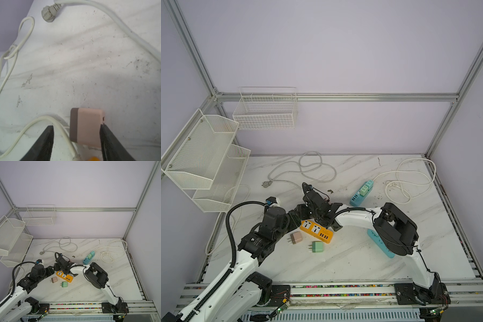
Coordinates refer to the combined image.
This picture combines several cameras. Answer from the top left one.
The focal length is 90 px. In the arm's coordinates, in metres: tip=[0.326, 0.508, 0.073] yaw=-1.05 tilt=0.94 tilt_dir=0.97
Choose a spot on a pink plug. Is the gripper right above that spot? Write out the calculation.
Pink plug: at (86, 127)
Spot straight below the gripper: (85, 126)
Gap right in the image ≈ 0.002 m
Gap up in the image ≈ 0.000 m
Image right, in the arm's axes = (cos(yaw), sin(yaw)) = (cos(-1.05), sin(-1.05)) = (0.498, -0.867)
Image up, in the arm's axes = (-sin(yaw), cos(yaw)) = (0.867, 0.498)
Move = gap right × image right + gap up × image up = 0.002 × (0.498, -0.867) + 0.000 × (0.867, 0.498) = (0.001, -0.002) m
New position = tip + move = (0.326, 0.508) + (0.001, -0.002) = (0.327, 0.506) m
Length of the move = √(0.001² + (-0.002)²) = 0.002 m
Lined up (within 0.02 m)? 0.002 < 0.02, so yes
